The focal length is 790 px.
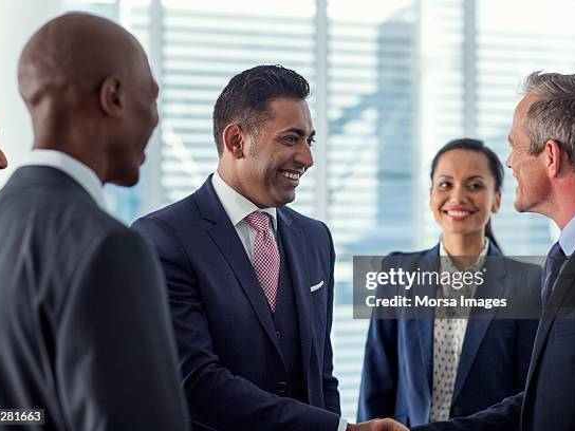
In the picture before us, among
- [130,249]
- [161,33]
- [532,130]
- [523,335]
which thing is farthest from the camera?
[161,33]

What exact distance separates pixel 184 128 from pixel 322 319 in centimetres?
255

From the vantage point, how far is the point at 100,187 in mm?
1158

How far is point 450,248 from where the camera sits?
2868mm

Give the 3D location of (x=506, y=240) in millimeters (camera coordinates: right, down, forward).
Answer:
(1428, 162, 5155)

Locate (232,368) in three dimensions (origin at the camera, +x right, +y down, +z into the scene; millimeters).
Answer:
(-140, 384, 1997)

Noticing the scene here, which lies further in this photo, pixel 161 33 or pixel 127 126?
pixel 161 33

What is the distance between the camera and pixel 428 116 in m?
4.94

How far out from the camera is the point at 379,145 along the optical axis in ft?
16.0

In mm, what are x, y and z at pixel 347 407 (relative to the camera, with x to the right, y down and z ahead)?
(359, 1155, 4774)

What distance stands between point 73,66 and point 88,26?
0.07 meters

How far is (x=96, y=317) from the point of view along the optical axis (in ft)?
3.27

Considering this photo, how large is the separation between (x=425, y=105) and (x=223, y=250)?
3.16 metres

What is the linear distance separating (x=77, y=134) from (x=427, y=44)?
4068 millimetres

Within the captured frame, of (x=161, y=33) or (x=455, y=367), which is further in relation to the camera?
(x=161, y=33)

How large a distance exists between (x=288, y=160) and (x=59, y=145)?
1160 millimetres

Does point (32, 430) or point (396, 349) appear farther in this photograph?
point (396, 349)

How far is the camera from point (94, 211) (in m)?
1.06

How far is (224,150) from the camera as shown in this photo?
2.27 meters

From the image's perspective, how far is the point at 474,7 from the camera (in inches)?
195

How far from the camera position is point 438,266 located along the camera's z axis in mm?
2821

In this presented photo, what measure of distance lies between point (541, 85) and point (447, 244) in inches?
37.1

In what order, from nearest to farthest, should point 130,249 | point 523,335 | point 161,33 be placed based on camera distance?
point 130,249 < point 523,335 < point 161,33
